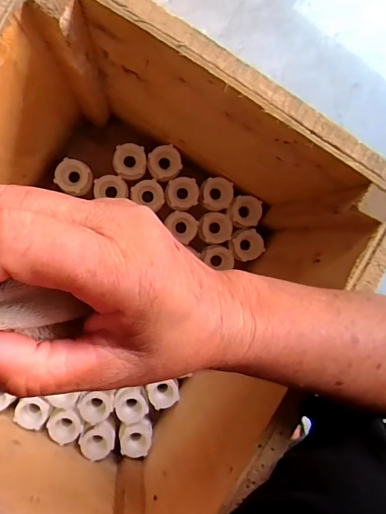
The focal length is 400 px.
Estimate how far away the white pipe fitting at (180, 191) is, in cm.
48.1
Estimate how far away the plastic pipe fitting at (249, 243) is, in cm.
49.9
